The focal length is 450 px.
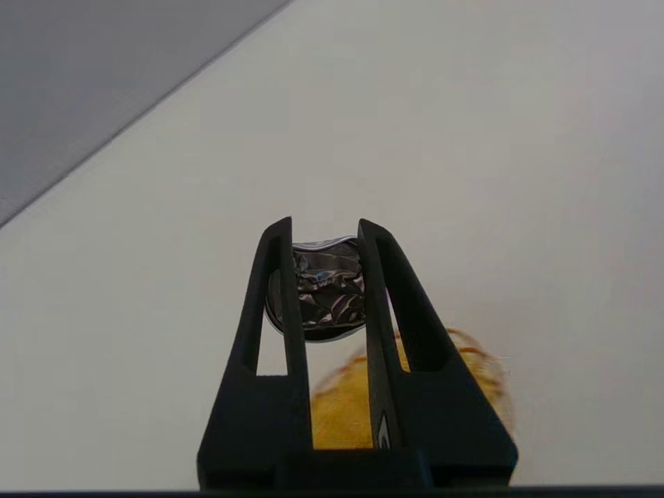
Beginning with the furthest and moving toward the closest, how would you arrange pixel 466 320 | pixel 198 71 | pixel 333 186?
pixel 198 71
pixel 333 186
pixel 466 320

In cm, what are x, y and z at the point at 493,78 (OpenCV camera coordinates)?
(14.5, -15.5, 41.8)

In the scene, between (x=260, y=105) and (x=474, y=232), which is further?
(x=260, y=105)

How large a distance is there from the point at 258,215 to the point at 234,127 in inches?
3.62

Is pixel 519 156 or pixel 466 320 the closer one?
pixel 466 320

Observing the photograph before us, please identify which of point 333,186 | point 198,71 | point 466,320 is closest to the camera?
point 466,320

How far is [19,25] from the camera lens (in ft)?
0.90

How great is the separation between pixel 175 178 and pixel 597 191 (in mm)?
364

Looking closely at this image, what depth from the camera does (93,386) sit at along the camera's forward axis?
1.163ft

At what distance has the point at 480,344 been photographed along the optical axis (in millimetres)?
355

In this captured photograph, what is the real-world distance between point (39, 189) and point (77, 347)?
0.502 feet

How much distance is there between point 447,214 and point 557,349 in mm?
134

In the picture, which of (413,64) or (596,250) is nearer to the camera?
(596,250)

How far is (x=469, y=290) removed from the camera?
367 mm

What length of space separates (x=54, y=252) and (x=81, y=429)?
159 millimetres

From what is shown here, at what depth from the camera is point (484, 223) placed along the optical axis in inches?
15.00

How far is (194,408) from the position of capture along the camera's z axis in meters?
0.35

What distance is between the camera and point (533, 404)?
13.44 inches

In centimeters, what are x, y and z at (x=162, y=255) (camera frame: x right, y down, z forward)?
(-15.0, 0.6, 38.3)

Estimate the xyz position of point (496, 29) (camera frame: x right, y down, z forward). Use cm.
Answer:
(15.3, -20.6, 43.1)

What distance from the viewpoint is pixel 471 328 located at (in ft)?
1.18

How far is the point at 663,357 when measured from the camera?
0.35 meters

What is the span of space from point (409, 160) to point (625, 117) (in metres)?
0.19
